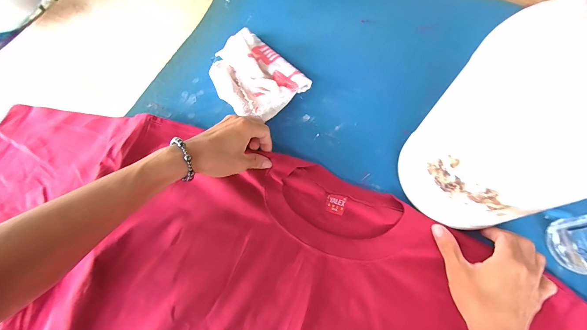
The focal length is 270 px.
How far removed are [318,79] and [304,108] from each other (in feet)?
0.222

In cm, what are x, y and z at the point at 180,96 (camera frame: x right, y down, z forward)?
(-18.3, -11.0, 43.8)

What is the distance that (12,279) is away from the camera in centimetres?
23.3

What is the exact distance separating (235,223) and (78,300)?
0.191 m

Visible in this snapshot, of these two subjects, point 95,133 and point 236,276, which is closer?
point 236,276

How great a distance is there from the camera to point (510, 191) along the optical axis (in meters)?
0.252

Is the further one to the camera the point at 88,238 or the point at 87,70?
the point at 87,70

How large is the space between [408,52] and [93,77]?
2.237 feet

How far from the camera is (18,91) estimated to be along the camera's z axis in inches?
20.82

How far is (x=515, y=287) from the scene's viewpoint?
0.853 feet

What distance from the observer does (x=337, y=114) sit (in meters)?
0.423

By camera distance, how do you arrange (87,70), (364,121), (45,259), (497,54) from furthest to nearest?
(87,70) > (364,121) > (45,259) > (497,54)

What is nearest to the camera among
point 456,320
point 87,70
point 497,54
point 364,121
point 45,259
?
point 497,54

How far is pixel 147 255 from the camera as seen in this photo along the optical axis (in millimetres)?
339

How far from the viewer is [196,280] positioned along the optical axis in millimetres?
328

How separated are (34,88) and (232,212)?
0.520 metres

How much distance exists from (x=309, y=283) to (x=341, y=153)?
18.3 cm

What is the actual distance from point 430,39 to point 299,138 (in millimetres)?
307

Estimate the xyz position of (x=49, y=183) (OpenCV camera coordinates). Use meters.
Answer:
(-0.342, 0.026, 0.382)

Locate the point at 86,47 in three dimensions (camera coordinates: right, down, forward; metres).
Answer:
(-0.429, -0.245, 0.565)

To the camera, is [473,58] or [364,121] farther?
[364,121]

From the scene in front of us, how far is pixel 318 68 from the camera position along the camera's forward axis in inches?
18.38

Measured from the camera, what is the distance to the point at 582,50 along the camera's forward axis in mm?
197
